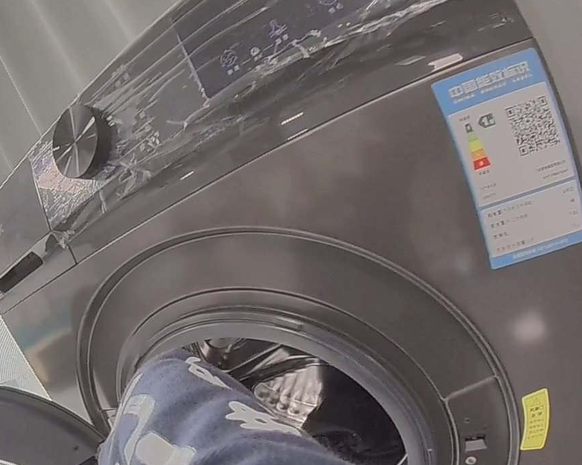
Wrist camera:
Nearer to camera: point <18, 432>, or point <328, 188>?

That would be point <328, 188>.

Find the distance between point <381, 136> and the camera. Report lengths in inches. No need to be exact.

Around 8 in.

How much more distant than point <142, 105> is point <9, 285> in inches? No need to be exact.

4 in.

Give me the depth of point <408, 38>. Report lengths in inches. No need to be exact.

It's 8 in away.

